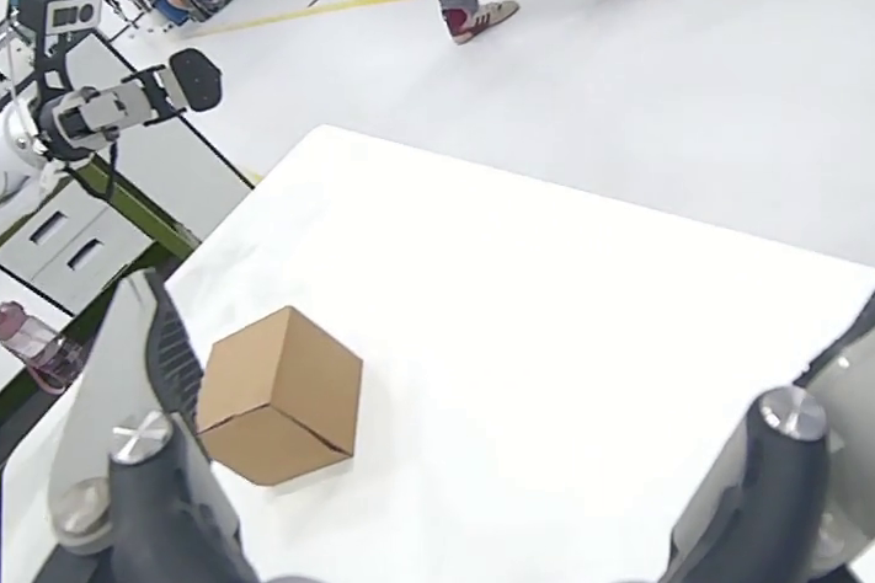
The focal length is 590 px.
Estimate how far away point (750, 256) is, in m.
0.338
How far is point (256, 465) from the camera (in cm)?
39.4
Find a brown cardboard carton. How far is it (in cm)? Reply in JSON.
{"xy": [278, 394], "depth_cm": 36.9}
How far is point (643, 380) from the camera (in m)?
0.322
